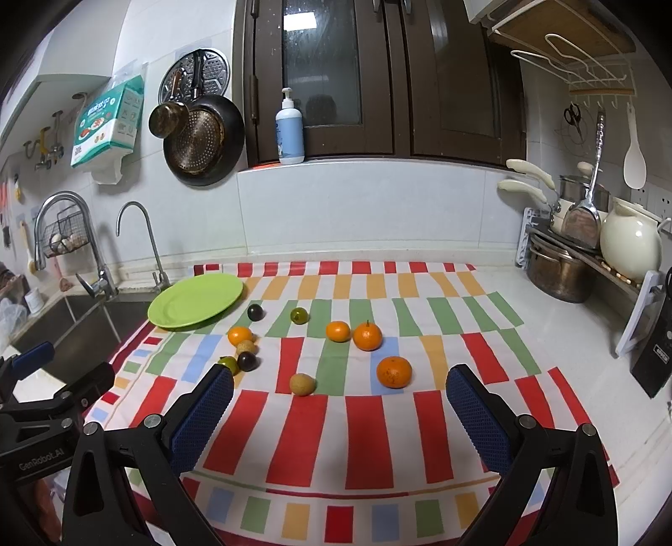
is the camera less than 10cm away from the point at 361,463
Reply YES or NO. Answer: NO
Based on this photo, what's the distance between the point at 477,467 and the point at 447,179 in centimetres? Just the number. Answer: 55.4
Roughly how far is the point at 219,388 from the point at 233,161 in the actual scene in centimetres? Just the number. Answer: 54.9
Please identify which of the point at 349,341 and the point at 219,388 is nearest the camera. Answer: point at 219,388
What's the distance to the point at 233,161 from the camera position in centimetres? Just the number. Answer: 49.3
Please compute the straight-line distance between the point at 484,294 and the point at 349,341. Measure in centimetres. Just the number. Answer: 30.3
